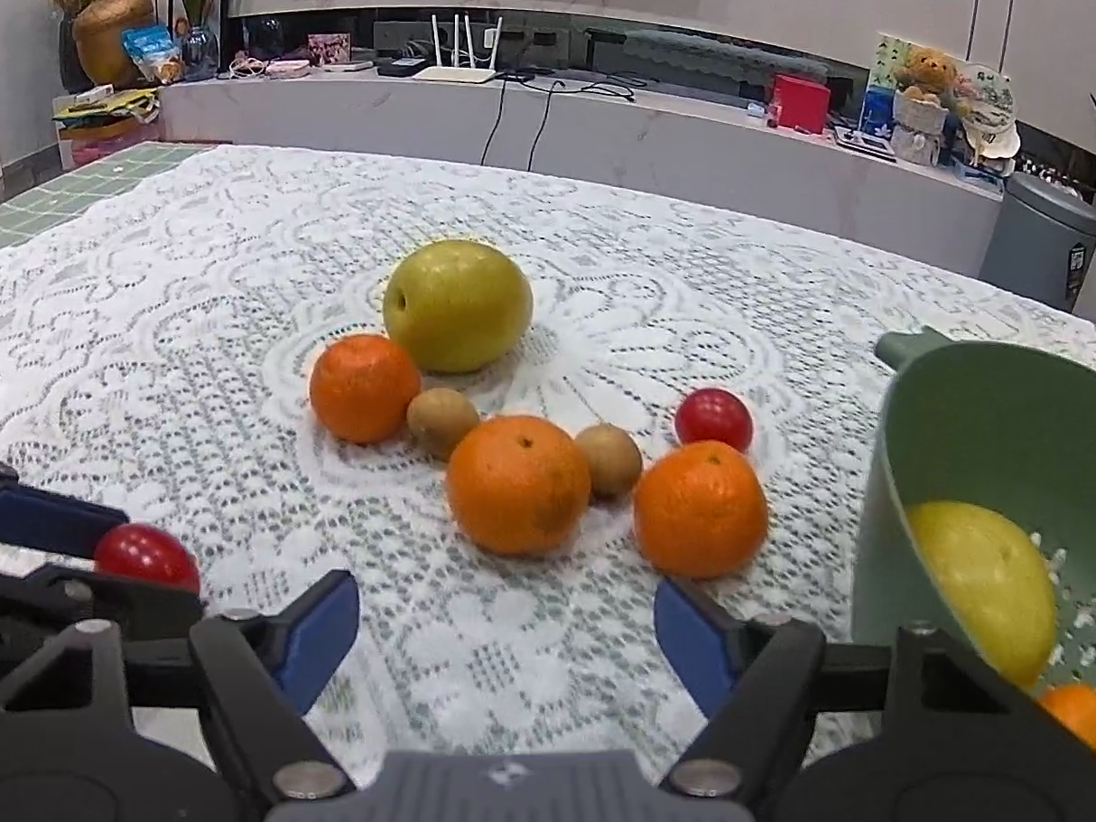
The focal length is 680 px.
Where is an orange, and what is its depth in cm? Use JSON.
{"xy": [702, 518], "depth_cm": 20.0}
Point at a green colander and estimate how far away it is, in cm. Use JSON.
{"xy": [1069, 437], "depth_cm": 19.9}
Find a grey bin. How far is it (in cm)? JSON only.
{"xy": [1044, 241], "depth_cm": 102.0}
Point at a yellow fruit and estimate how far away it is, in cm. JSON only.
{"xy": [989, 572], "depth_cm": 14.3}
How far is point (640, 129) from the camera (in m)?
1.425
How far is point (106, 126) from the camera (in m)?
1.703
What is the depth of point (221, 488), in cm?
24.0
